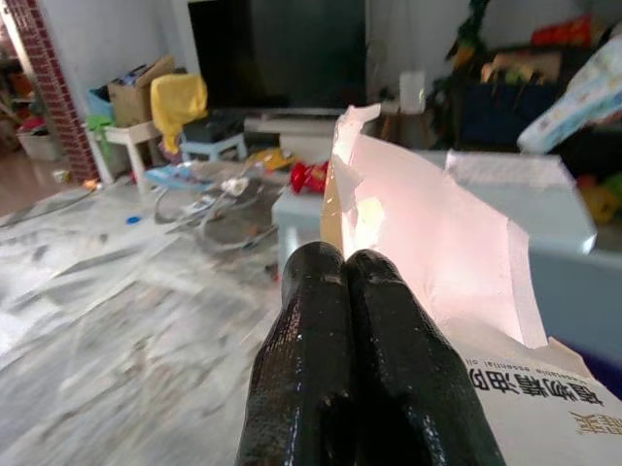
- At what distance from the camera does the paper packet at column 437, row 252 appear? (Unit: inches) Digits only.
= 6.1
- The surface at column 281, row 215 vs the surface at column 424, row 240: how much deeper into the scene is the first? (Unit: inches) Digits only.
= 33.6
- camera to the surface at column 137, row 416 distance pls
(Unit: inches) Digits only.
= 41.1
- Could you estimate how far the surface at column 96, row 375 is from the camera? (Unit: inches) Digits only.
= 46.1
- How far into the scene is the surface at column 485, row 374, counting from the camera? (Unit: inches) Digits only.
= 4.2
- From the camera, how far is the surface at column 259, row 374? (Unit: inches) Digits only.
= 2.5
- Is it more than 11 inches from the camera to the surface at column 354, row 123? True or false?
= False
